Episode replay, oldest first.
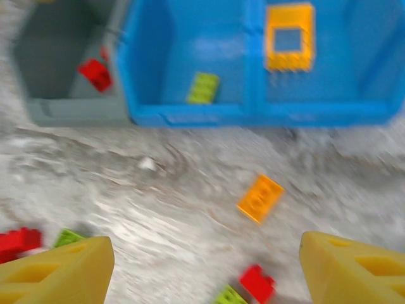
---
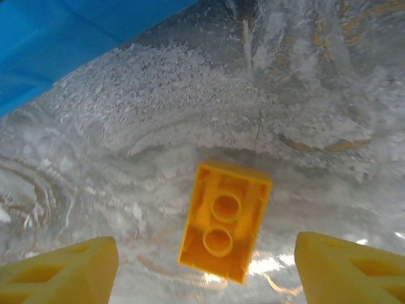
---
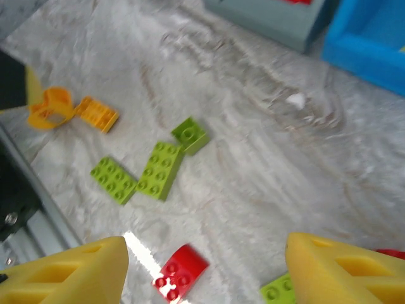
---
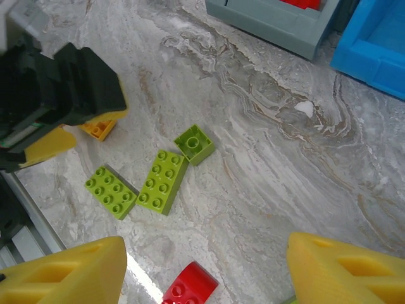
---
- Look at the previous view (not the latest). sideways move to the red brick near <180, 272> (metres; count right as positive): -0.022
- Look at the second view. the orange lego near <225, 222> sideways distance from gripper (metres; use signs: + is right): 0.008
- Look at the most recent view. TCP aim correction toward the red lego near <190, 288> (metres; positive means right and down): -0.012, 0.127
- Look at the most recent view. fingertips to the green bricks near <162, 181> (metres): 0.169
